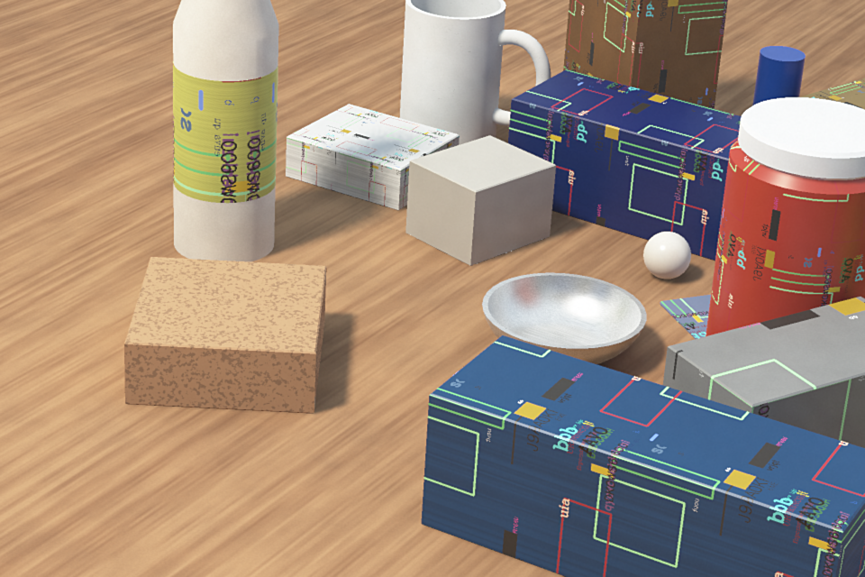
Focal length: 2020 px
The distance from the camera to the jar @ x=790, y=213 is 1008 millimeters.
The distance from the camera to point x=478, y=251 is 1200 millimeters.
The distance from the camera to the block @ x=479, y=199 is 1183 millimeters.
